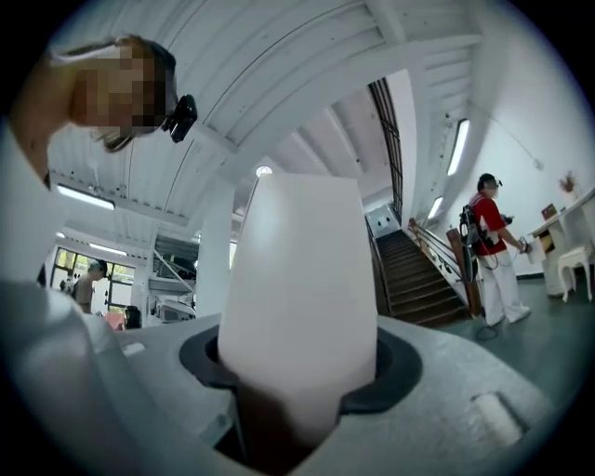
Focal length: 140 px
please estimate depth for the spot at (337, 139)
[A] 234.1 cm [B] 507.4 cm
[B]

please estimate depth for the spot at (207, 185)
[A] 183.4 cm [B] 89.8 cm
[A]

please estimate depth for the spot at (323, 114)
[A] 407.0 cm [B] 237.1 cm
[A]

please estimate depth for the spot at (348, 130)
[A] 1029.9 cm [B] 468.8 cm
[B]

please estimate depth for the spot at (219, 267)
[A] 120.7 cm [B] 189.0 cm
[A]

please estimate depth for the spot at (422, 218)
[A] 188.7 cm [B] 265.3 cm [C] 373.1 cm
[C]

